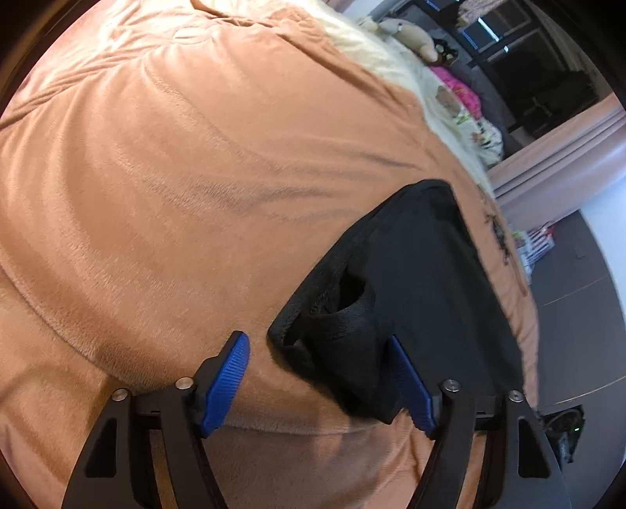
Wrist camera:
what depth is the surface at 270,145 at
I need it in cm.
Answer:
The camera is 15.6cm from the surface at 270,145.
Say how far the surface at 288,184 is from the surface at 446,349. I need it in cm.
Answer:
They're about 19.4cm apart.
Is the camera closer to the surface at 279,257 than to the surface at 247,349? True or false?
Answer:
false
